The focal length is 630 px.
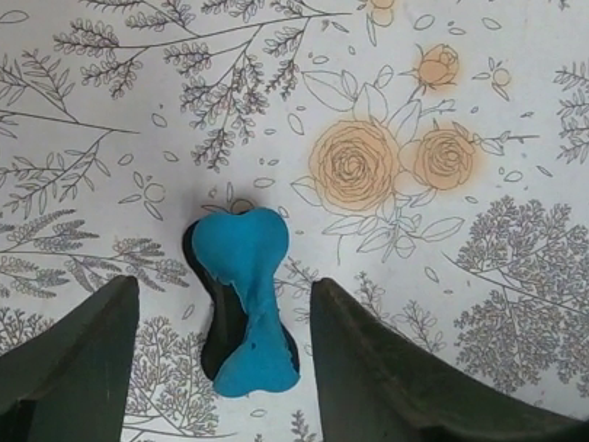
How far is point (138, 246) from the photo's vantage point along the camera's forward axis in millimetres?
249

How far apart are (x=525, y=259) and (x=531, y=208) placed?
0.075 ft

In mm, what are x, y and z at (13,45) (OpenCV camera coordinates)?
(-109, -68, 231)

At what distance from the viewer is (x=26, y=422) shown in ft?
0.23

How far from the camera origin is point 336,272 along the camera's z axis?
0.27 meters

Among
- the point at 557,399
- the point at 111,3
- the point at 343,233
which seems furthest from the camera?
the point at 557,399

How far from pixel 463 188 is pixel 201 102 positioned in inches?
4.69

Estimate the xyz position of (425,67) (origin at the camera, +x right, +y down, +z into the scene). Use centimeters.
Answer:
(5.5, -6.5, 27.1)

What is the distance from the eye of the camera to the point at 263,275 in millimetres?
236

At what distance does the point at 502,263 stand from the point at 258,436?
0.13 metres

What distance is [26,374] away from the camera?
0.280 ft

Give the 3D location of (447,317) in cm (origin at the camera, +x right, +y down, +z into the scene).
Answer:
(6.6, 4.2, 28.3)

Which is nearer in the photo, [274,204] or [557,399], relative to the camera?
[274,204]

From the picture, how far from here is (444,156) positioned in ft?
0.91

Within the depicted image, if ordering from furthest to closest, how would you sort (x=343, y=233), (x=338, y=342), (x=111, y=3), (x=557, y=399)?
(x=557, y=399) > (x=343, y=233) > (x=111, y=3) > (x=338, y=342)

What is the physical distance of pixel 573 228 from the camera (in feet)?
0.96

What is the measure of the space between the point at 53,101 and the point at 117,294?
0.14 m

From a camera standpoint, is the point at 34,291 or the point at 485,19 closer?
the point at 34,291

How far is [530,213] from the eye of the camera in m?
0.29

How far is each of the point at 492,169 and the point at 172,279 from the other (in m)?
0.15

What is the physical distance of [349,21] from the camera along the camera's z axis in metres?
0.26

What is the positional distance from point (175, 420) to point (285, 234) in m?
0.09

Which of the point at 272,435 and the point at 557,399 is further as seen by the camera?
the point at 557,399
